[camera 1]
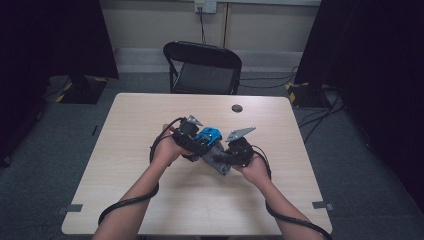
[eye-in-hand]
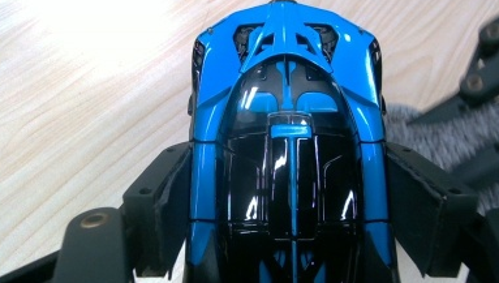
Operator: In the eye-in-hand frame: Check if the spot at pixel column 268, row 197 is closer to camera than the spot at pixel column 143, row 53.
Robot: yes
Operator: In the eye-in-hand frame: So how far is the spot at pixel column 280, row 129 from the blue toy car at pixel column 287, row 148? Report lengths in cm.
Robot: 0.6
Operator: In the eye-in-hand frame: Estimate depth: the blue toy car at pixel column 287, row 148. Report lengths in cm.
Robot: 8.0
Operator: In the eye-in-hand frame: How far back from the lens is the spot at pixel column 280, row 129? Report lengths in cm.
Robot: 8.1
